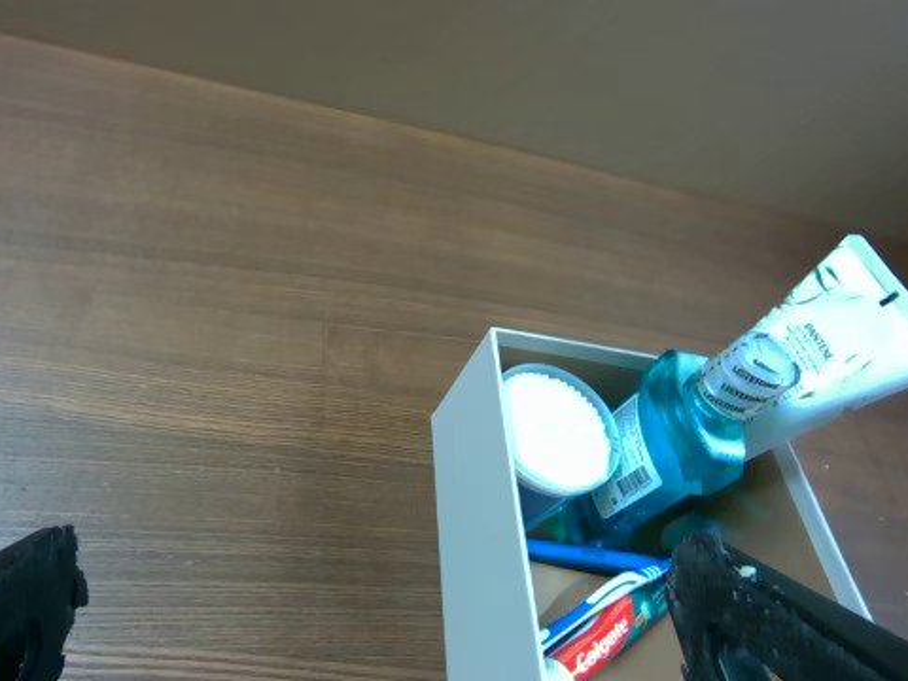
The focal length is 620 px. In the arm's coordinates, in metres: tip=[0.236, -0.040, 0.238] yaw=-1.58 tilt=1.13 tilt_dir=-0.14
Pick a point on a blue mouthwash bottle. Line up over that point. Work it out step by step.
Blue mouthwash bottle: pixel (698, 398)
Going straight down, the gripper lands: below the image
Offset right in the image ≈ 0.207 m
Offset up in the image ≈ 0.140 m
Image right, in the arm's axes = (cos(yaw), sin(yaw)) = (cos(-1.58), sin(-1.58)) = (-0.009, -1.000)
Image up, in the arm's axes = (-sin(yaw), cos(yaw)) = (1.000, -0.009)
Move = offset right × image right + offset up × image up = 0.207 × (-0.009, -1.000) + 0.140 × (1.000, -0.009) = (0.138, -0.208) m
New position = tip + move = (0.236, -0.040) + (0.138, -0.208) = (0.374, -0.248) m
Length of the move = √(0.138² + (-0.208)²) = 0.250 m
Lined up already (within 0.02 m)? 0.250 ≥ 0.02, so no
